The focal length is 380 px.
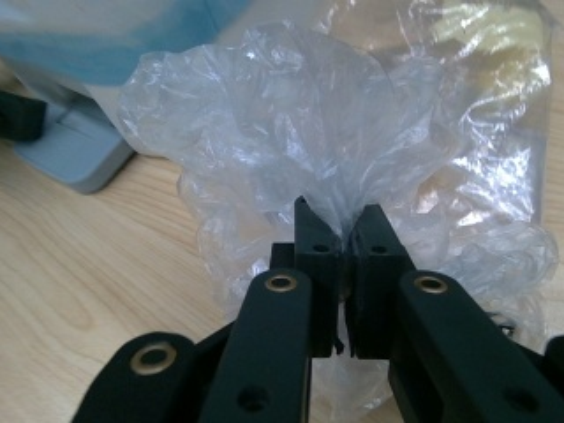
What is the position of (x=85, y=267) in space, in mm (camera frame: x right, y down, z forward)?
(-89, 25, 178)

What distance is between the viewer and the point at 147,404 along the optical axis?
0.164 feet

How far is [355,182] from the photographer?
0.116 m

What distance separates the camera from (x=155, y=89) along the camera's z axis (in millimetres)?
140

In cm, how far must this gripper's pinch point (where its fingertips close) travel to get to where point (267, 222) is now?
2.6

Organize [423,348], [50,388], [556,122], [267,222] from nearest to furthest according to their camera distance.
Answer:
[423,348] < [267,222] < [50,388] < [556,122]

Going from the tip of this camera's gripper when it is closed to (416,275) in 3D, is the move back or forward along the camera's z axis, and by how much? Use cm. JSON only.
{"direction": "back", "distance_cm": 3.7}

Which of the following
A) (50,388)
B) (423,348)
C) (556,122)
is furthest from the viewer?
(556,122)

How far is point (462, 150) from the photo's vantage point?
0.157 meters

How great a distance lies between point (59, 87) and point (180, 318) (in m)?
0.143

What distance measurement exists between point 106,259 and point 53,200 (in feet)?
0.175

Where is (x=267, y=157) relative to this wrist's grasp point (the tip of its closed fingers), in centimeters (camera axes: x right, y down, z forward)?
(-2.0, -2.4, 1.6)

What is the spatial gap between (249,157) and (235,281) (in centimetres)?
4.5

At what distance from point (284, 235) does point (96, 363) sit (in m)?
0.094

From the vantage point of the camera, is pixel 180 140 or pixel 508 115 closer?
pixel 180 140

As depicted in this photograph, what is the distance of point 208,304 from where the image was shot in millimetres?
159

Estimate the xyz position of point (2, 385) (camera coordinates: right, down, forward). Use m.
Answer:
(-0.108, 0.067, 0.153)

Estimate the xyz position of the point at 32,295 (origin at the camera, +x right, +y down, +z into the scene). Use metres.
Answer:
(-0.109, 0.037, 0.173)

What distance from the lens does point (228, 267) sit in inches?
5.60

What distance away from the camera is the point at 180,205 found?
190 mm

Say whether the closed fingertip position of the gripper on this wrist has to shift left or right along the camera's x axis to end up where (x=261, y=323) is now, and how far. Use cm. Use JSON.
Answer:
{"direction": "left", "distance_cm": 1.8}

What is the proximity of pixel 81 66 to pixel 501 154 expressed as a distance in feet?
0.576

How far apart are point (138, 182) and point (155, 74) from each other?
0.077 metres

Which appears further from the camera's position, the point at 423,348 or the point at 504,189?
the point at 504,189

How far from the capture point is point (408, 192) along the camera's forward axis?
0.426ft

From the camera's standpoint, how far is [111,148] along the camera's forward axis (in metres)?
0.197

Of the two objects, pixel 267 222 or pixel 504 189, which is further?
pixel 504 189
